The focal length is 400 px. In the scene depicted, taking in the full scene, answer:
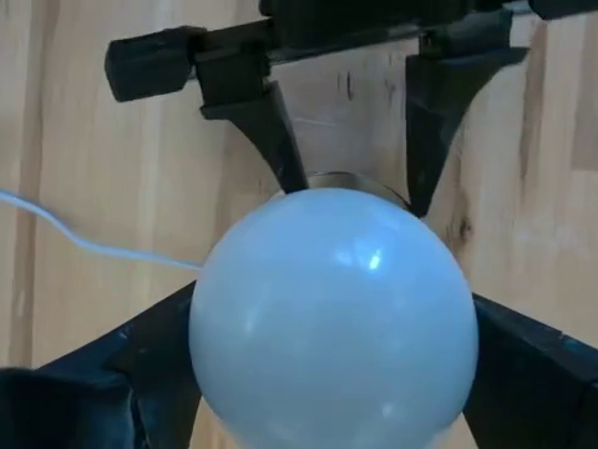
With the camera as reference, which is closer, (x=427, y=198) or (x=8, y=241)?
(x=427, y=198)

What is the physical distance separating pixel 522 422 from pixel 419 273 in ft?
0.099

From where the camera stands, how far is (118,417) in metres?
0.055

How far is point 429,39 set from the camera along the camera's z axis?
0.510ft

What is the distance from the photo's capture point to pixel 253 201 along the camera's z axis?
0.212 metres

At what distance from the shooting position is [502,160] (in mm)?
201

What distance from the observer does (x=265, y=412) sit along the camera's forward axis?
0.074 meters

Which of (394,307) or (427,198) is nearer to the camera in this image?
(394,307)

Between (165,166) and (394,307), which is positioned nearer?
(394,307)

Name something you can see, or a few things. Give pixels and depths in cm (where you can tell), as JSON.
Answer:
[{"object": "thin white cord", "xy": [65, 230]}, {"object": "bulb", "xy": [333, 324], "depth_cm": 7.2}]

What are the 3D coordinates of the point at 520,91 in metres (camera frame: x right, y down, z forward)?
(0.106, -0.064, 0.199)

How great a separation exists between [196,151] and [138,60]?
0.253 ft

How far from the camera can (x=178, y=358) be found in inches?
3.00

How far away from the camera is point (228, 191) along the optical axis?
213 mm

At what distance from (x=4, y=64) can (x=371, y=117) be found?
0.207m

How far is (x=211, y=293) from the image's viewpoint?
0.080 m

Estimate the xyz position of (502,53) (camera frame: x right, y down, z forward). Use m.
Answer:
(0.073, -0.061, 0.148)

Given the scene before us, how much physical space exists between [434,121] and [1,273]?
0.809 ft
